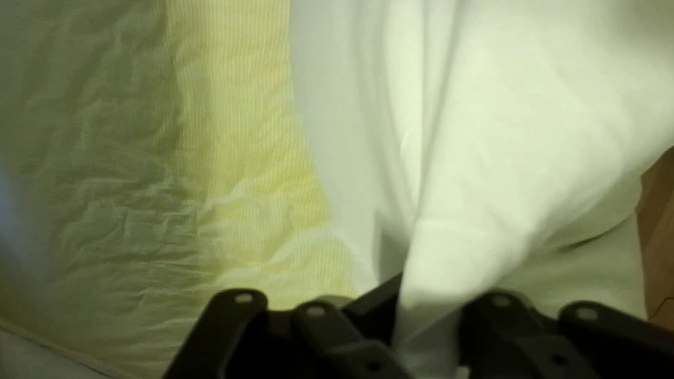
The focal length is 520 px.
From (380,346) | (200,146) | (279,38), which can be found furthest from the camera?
(200,146)

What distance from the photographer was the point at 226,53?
0.921 m

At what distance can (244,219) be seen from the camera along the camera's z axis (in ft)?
3.595

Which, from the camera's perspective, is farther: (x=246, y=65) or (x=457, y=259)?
(x=246, y=65)

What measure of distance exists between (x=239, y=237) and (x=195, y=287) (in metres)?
0.252

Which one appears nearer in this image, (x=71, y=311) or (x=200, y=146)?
(x=200, y=146)

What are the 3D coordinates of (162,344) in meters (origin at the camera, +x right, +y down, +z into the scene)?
(-0.492, 0.437, 1.462)

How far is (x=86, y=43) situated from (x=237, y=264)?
0.542 m

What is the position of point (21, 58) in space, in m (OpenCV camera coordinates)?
(-0.676, -0.278, 1.143)

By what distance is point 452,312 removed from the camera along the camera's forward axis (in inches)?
5.01

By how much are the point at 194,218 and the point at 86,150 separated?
0.984 ft

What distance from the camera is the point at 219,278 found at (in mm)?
1228

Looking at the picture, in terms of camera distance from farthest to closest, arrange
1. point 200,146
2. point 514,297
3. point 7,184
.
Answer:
point 7,184 → point 200,146 → point 514,297

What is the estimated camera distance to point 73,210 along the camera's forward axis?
1.335 m

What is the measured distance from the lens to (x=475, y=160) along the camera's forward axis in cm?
13.7

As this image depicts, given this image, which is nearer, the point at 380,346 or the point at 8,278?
the point at 380,346

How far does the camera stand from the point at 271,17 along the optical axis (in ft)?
2.804

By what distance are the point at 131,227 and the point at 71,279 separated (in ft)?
1.252

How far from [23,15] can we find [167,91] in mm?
349

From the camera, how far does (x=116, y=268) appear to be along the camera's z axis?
138.8 centimetres

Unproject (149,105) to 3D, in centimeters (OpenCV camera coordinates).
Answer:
(-37.4, -16.6, 105.6)

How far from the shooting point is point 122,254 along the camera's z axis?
52.94 inches
